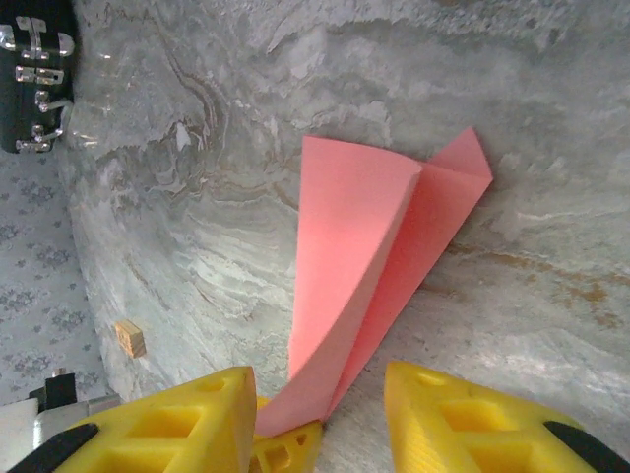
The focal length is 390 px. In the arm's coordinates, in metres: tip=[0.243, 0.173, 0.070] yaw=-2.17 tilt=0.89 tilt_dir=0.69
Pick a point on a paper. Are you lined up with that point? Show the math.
Paper: at (381, 212)
Where the gripper would land if lowered straight down: (448, 316)
Offset right in the picture: about -0.025 m
Offset up in the picture: about 0.034 m
Picture right, in the arm's axes = (cos(yaw), sin(yaw)) = (cos(-2.17), sin(-2.17)) = (-0.564, -0.826)
Picture up, in the arm's axes = (-sin(yaw), cos(yaw)) = (0.826, -0.564)
Move = offset right * picture right + offset up * picture up = -0.025 * (-0.564, -0.826) + 0.034 * (0.826, -0.564) = (0.042, 0.001) m
Target = tip + move = (0.243, 0.173) + (0.042, 0.001) = (0.285, 0.174) m
Length of the move = sqrt(0.042^2 + 0.001^2) = 0.042 m
Lined up (within 0.02 m)? 0.042 >= 0.02, so no
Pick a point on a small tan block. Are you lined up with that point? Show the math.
Small tan block: at (130, 335)
Where the gripper would land if lowered straight down: (448, 316)
Offset right in the picture: about -0.375 m
Offset up in the picture: about -0.142 m
Picture right, in the arm's axes = (cos(yaw), sin(yaw)) = (cos(-2.17), sin(-2.17)) = (-0.564, -0.826)
Picture up, in the arm's axes = (-sin(yaw), cos(yaw)) = (0.826, -0.564)
Move = offset right * picture right + offset up * picture up = -0.375 * (-0.564, -0.826) + (-0.142) * (0.826, -0.564) = (0.094, 0.390) m
Target = tip + move = (0.243, 0.173) + (0.094, 0.390) = (0.337, 0.563) m
Length of the move = sqrt(0.094^2 + 0.390^2) = 0.401 m
Lined up (within 0.02 m)? 0.401 >= 0.02, so no
